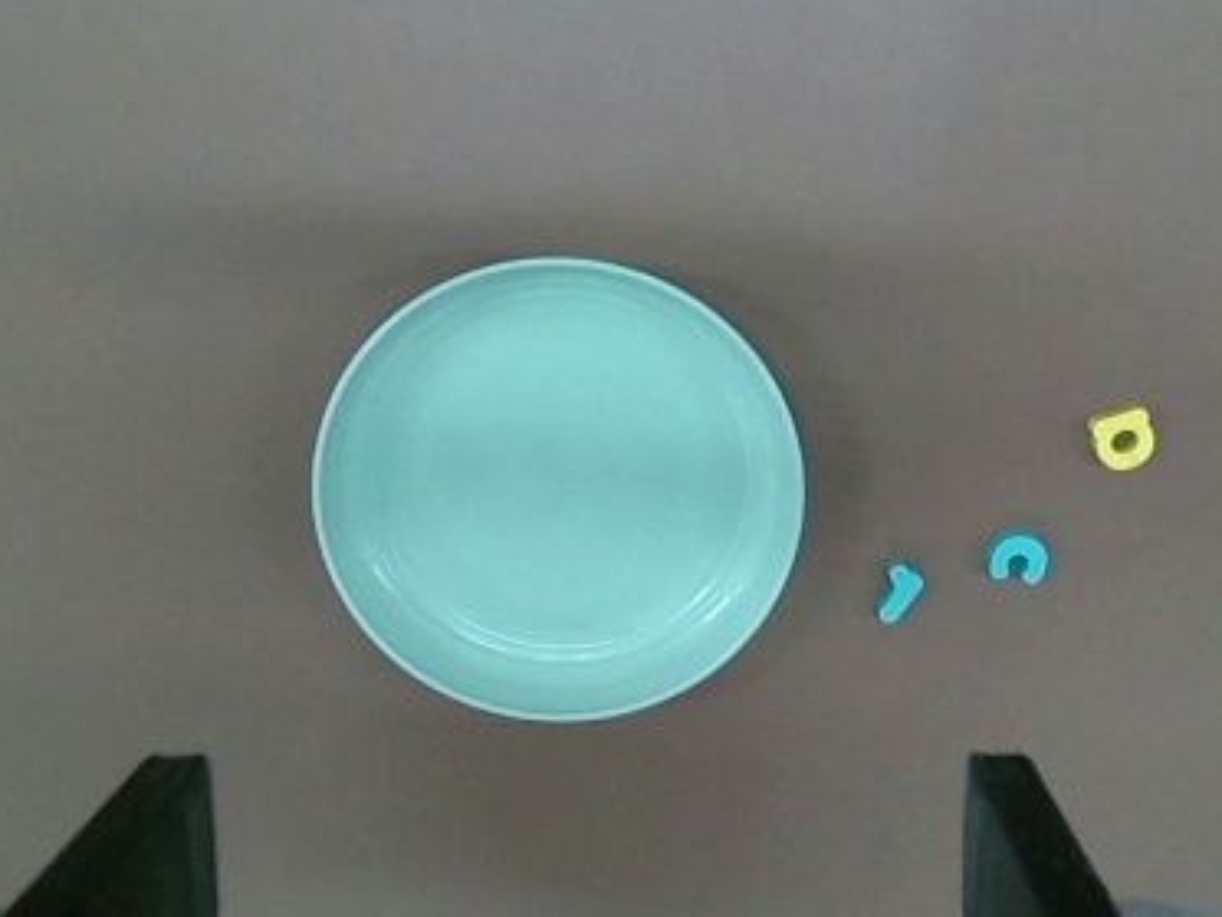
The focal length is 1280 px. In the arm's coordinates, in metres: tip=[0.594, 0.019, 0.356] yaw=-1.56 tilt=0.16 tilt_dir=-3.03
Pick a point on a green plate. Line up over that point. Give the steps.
Green plate: pixel (560, 488)
Spot straight below the gripper: (633, 238)
Gap right in the picture ≈ -0.033 m
Gap up in the picture ≈ -0.106 m
Picture right, in the arm's axes = (cos(yaw), sin(yaw)) = (cos(-1.56), sin(-1.56)) = (0.011, -1.000)
Picture up, in the arm's axes = (-sin(yaw), cos(yaw)) = (1.000, 0.011)
Move = gap right × picture right + gap up × picture up = -0.033 × (0.011, -1.000) + (-0.106) × (1.000, 0.011) = (-0.106, 0.032) m
New position = tip + move = (0.594, 0.019) + (-0.106, 0.032) = (0.488, 0.051) m
Length of the move = √((-0.106)² + 0.032²) = 0.111 m
Lined up to begin with (within 0.02 m)? 0.111 ≥ 0.02, so no
